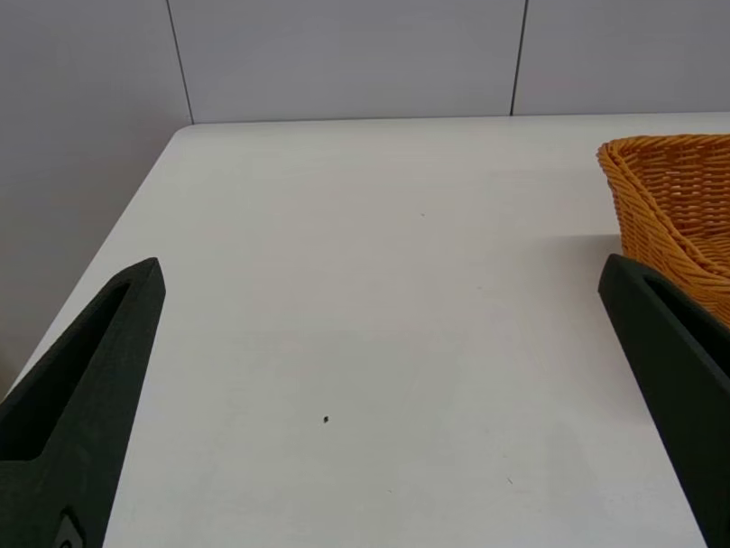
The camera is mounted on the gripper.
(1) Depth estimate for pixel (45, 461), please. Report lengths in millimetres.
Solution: 70 mm
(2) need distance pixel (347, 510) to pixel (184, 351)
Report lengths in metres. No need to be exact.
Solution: 0.17 m
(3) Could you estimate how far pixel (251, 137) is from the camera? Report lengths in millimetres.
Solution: 704 mm
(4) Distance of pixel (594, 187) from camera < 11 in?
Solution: no
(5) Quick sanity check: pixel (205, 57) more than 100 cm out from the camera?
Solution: no
